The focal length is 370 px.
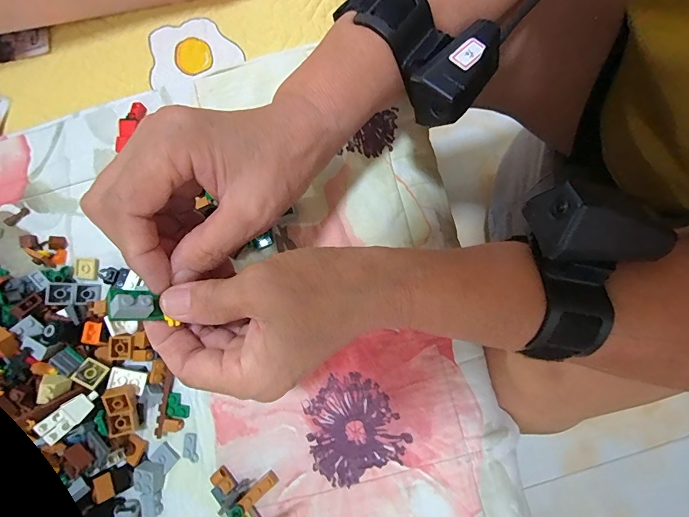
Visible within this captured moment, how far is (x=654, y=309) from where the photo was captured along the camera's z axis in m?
0.190

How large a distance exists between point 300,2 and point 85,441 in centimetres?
37.8

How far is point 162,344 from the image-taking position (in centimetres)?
19.2

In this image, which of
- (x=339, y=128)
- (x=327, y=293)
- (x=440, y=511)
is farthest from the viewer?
(x=440, y=511)

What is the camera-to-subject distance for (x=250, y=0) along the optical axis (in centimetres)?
32.3

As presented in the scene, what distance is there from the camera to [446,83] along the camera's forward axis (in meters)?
0.211

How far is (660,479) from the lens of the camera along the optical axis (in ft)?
2.210

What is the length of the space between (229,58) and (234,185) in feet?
0.630

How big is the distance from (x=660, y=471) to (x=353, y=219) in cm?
80.9

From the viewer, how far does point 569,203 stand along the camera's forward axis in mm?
166

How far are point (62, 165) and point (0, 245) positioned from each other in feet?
0.250

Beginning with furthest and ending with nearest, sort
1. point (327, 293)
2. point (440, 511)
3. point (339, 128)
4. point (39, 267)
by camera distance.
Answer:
1. point (39, 267)
2. point (440, 511)
3. point (339, 128)
4. point (327, 293)

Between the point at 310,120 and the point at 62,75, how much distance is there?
25.7 cm

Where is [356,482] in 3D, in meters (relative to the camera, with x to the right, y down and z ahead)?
(0.009, 0.153, 0.252)

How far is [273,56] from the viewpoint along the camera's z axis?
0.307 metres

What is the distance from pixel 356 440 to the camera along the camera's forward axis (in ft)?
0.839

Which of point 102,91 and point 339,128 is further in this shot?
point 102,91

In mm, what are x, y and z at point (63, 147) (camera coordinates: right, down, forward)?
(-227, -89, 299)

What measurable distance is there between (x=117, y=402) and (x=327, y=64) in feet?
0.841

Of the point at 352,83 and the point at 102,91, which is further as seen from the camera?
the point at 102,91

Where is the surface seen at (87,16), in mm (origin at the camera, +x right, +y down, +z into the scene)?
(-217, -204, 313)

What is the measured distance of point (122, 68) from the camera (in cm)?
31.1

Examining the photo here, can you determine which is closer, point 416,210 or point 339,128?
point 339,128
